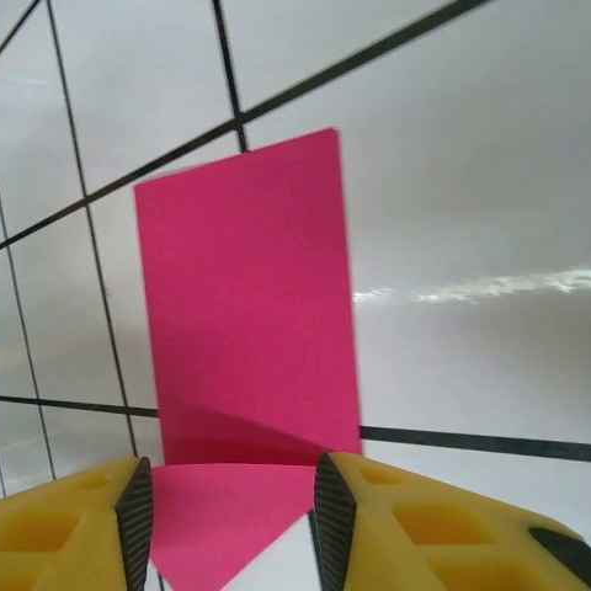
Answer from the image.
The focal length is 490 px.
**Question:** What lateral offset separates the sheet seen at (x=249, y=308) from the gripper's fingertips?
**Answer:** 0.6cm right

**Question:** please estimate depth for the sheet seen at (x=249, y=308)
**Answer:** 16.4cm

